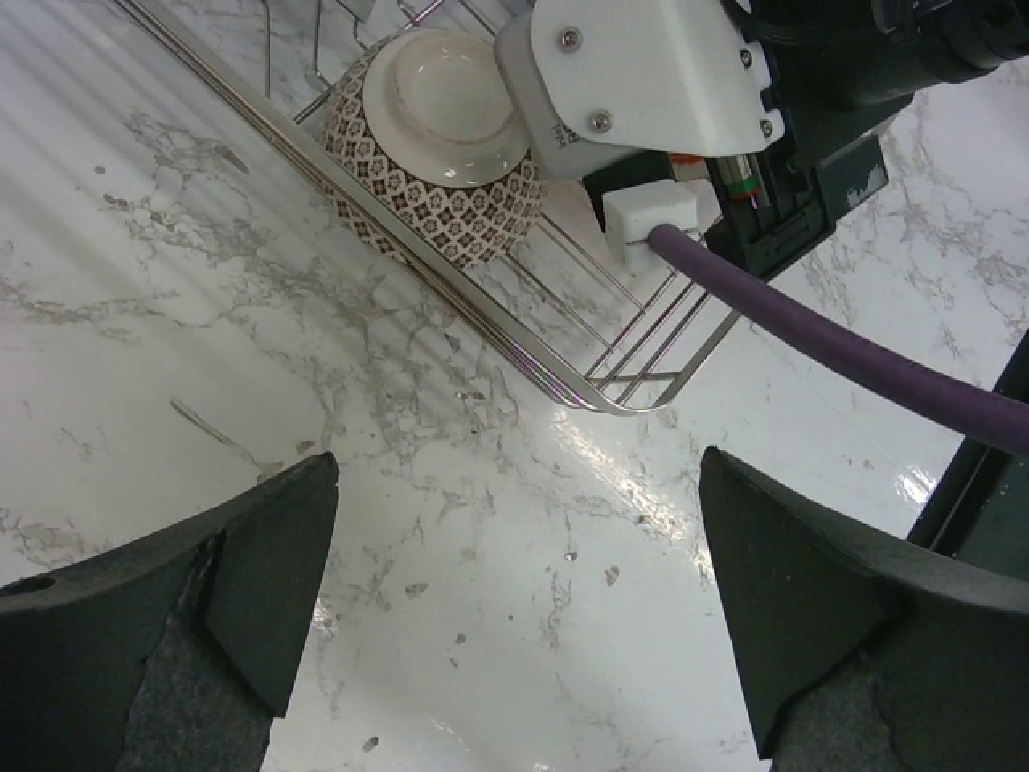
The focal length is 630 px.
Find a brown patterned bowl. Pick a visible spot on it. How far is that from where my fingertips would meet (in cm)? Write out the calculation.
Where the fingertips would meet: pixel (516, 467), depth ≈ 14.9 cm
Brown patterned bowl: pixel (423, 124), depth ≈ 25.7 cm
Ahead = object depth - fingertip depth = 25.7 - 14.9 = 10.8 cm
Right of the fingertips ≈ -3.9 cm
Down from the fingertips ≈ -12.7 cm
Total distance = √(ahead² + right² + down²) = √(10.8² + (-3.9)² + (-12.7)²) = 17.1 cm
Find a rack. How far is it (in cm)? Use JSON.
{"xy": [598, 353], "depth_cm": 35.5}
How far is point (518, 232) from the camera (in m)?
0.306
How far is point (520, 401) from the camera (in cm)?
34.0
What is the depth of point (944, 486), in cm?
40.0
